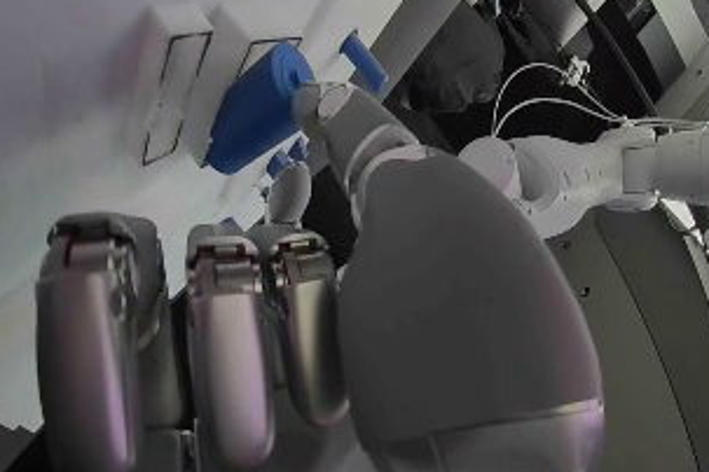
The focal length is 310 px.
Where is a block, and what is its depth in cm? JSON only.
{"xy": [258, 108], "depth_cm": 12.9}
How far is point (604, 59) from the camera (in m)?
2.29
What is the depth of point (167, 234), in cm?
21.1
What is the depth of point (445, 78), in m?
1.42
